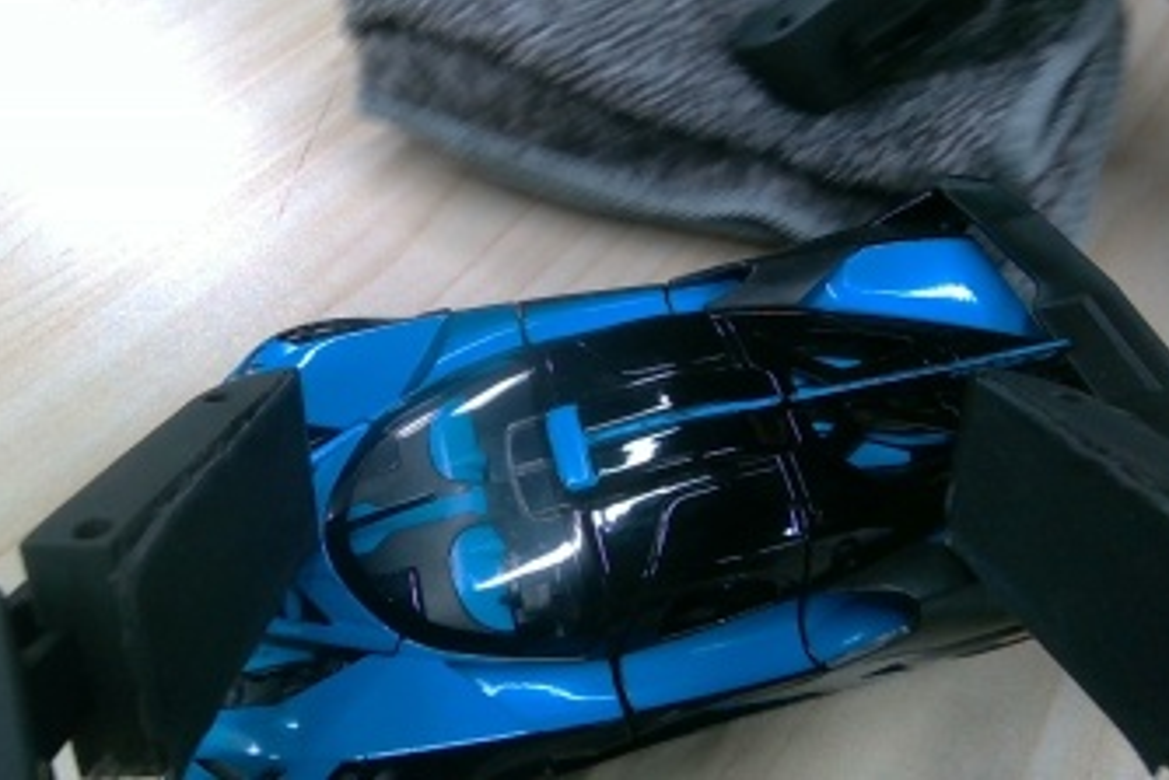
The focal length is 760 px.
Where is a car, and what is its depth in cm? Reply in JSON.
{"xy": [631, 470], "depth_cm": 9.2}
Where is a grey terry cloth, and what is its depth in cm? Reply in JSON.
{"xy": [544, 43], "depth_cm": 13.8}
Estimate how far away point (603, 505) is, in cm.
9.1
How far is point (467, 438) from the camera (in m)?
0.104
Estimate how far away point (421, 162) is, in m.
0.170
